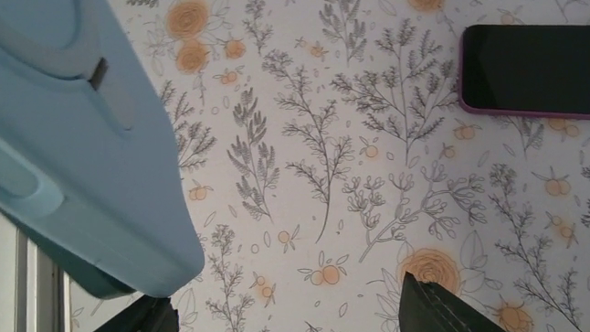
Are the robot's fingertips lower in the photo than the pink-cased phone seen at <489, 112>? Yes
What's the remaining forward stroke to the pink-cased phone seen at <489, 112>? ~0.200 m
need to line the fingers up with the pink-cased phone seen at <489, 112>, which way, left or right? Right
